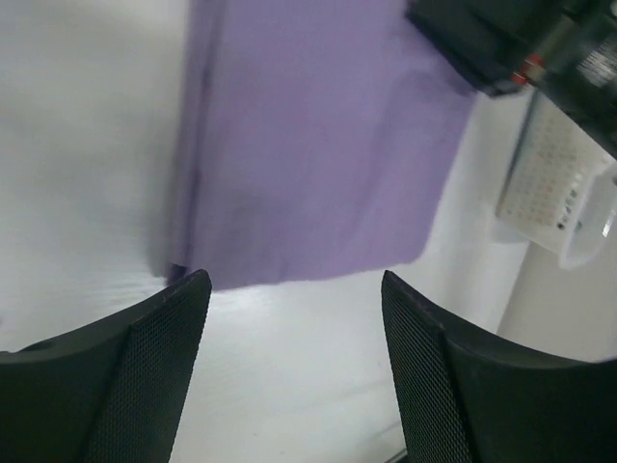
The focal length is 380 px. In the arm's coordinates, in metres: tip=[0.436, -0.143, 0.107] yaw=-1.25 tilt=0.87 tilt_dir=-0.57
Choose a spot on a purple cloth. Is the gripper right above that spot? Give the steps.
Purple cloth: pixel (326, 115)
Where the gripper would land: (187, 218)
Gap right in the picture ~ 0.101 m
Gap up in the picture ~ 0.052 m
Picture right, in the arm's axes = (cos(yaw), sin(yaw)) = (cos(-1.25), sin(-1.25)) = (0.315, -0.949)
Picture up, in the arm's axes = (-sin(yaw), cos(yaw)) = (0.949, 0.315)
Move = gap right * picture right + gap up * picture up = 0.101 * (0.315, -0.949) + 0.052 * (0.949, 0.315) = (0.081, -0.079) m
Goal = tip + move = (0.436, -0.143) + (0.081, -0.079) = (0.517, -0.222) m
Distance to move = sqrt(0.081**2 + (-0.079)**2) = 0.113 m
Lined up (within 0.02 m)? 0.113 >= 0.02, so no
